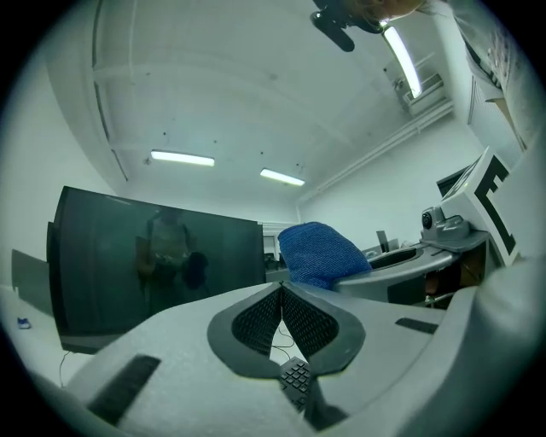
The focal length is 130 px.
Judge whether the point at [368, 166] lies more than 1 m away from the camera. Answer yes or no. yes
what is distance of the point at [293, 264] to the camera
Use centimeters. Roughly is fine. 13 cm
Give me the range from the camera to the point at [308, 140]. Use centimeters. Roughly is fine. 256 cm
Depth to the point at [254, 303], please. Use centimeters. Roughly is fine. 8 cm
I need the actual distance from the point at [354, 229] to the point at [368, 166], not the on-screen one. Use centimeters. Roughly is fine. 154 cm
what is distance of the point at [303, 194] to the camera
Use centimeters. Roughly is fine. 422 cm
